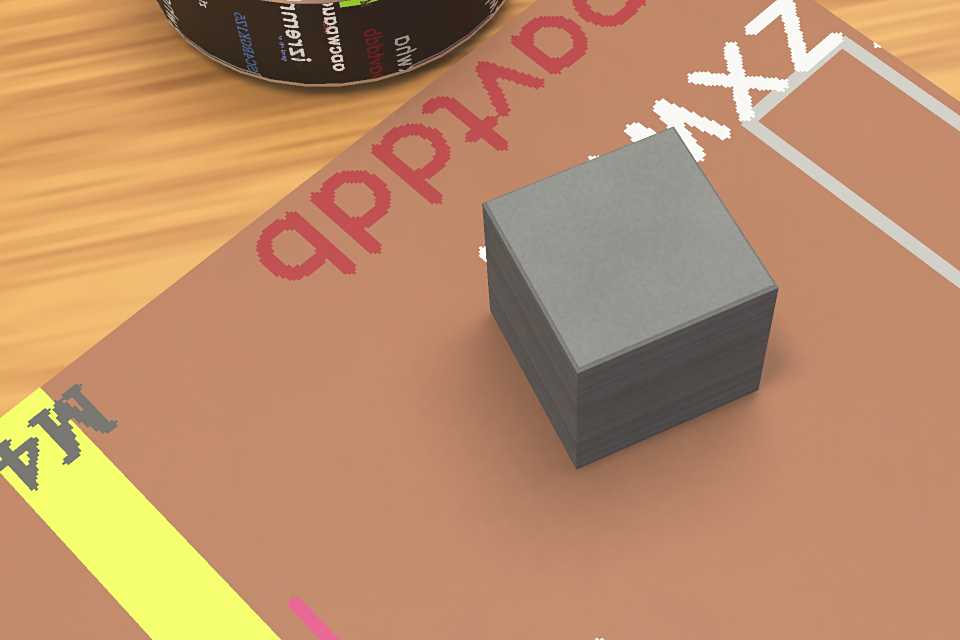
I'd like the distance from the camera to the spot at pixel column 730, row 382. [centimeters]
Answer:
roughly 31.7 cm
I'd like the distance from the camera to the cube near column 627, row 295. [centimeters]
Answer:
roughly 29.4 cm
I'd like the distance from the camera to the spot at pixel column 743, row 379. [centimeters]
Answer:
roughly 31.9 cm
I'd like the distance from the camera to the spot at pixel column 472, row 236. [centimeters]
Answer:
roughly 34.7 cm
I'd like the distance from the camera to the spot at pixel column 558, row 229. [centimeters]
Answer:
roughly 30.1 cm
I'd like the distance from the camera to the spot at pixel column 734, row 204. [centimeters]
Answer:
roughly 34.8 cm
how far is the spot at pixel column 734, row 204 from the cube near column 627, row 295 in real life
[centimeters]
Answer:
roughly 6.3 cm
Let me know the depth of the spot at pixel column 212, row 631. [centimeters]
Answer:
roughly 30.7 cm
